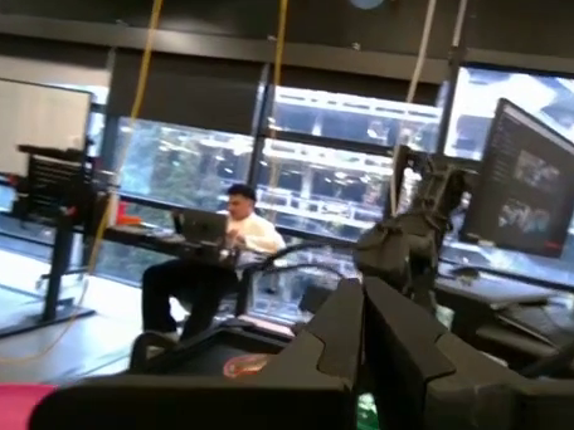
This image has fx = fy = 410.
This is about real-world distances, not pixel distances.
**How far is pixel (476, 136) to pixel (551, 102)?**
about 57 cm

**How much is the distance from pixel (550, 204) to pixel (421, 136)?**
about 189 cm

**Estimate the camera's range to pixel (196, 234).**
about 232 cm

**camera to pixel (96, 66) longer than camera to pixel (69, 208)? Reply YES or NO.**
YES

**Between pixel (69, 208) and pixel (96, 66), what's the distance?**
about 179 cm

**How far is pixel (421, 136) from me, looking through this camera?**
about 295 cm

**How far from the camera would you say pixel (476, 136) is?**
about 292 cm

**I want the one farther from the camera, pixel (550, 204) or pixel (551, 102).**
pixel (551, 102)

